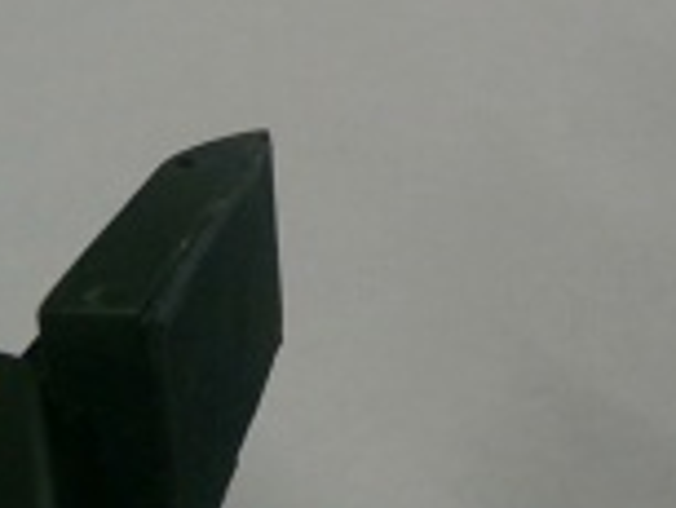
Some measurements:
Q: How far away does the point at (86, 68) sit from the point where this was shot?
A: 9.9 inches.
Q: What's the distance to the point at (413, 205) from the camera position?
A: 7.9 inches.
Q: Distance of the point at (108, 329) from the lens?
A: 2.8 inches.
Q: What distance is there between the point at (413, 205) and the point at (108, 329)?
A: 5.3 inches.
